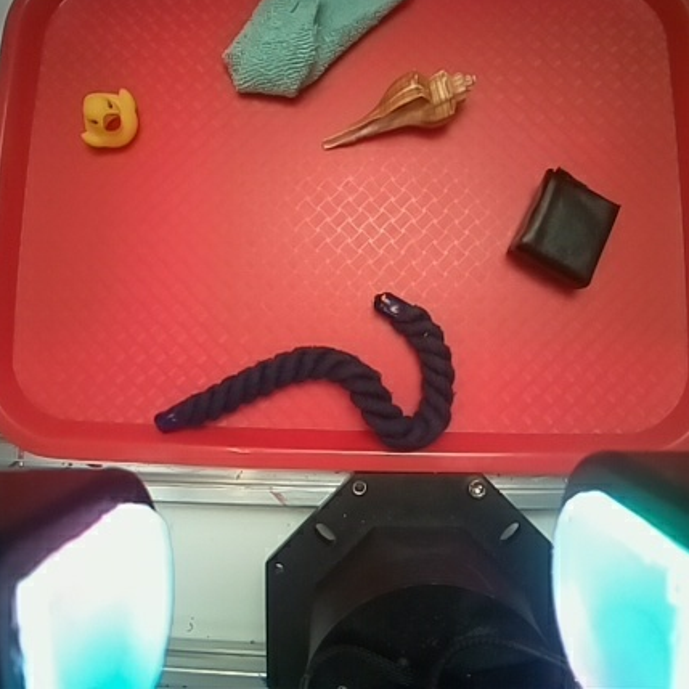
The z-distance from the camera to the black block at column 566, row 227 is 27 centimeters.
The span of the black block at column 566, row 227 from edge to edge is 4 centimeters.
